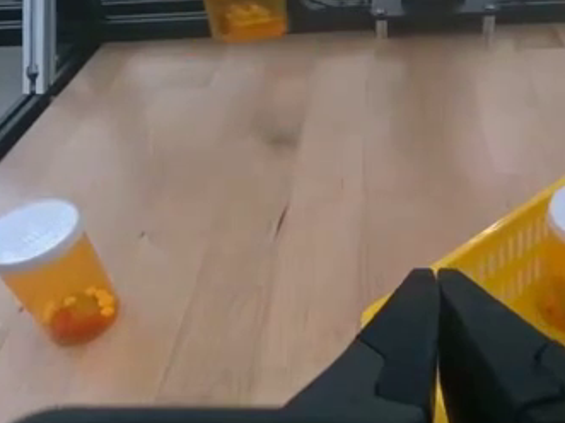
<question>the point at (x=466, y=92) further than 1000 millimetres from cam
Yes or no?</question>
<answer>No.</answer>
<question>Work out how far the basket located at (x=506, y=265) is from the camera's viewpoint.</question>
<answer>258 millimetres.</answer>
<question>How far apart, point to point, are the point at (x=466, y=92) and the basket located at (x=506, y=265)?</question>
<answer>237 millimetres.</answer>
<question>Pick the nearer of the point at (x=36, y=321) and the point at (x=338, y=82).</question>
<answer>The point at (x=36, y=321).</answer>
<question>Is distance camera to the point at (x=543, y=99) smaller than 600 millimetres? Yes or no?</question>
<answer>Yes.</answer>
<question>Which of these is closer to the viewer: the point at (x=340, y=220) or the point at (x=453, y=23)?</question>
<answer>The point at (x=340, y=220).</answer>
